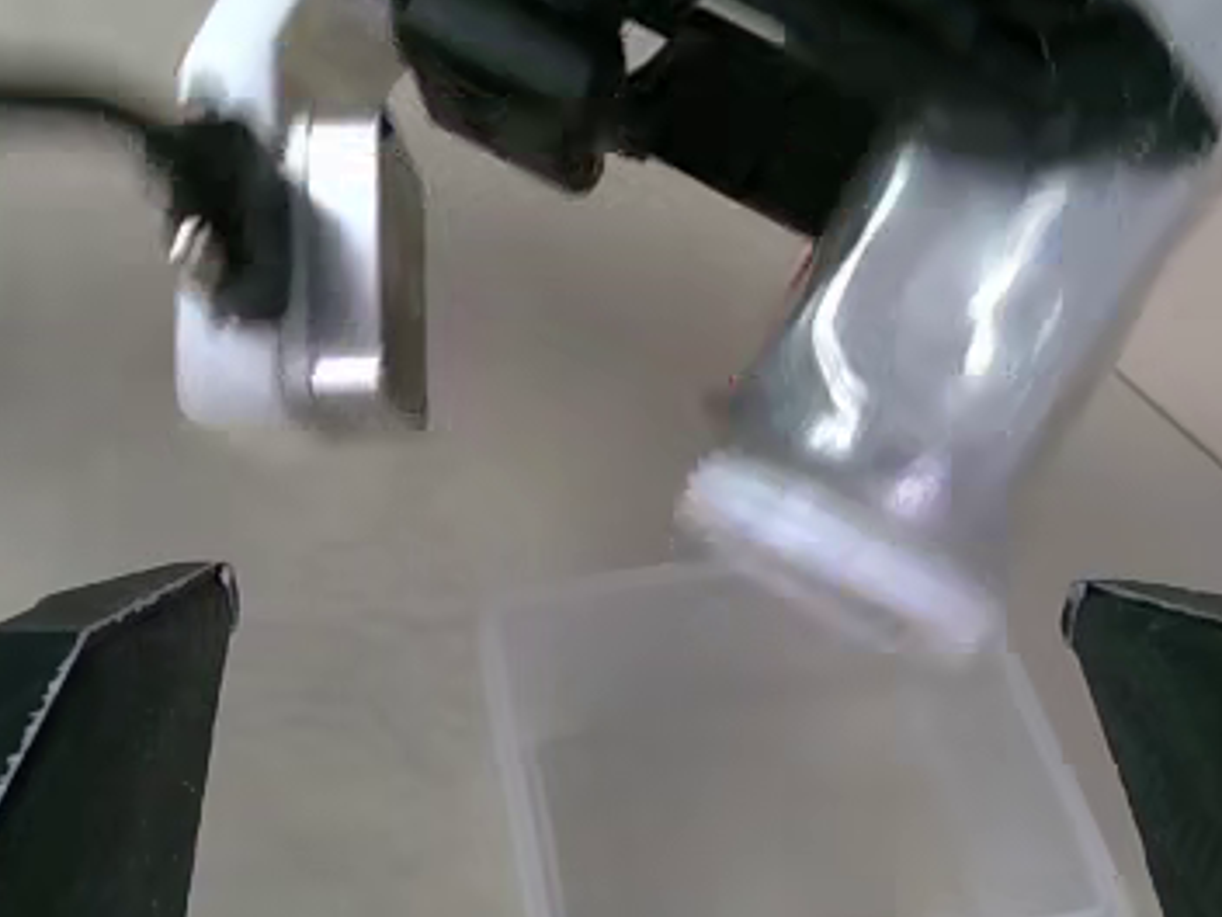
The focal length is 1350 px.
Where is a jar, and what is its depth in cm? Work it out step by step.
Position in the image: (1022, 248)
Endpoints: (891, 153), (1148, 291)
Size in the image = sqrt((1148 - 891)^2 + (291 - 153)^2) = 292 px
Real size ≈ 3.7 cm
Distance from the camera = focal length * real size / size in the image = 1350 * 3.7 / 292 = 17.1 cm
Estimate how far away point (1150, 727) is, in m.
0.093
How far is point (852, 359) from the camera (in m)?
0.171
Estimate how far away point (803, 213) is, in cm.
20.0
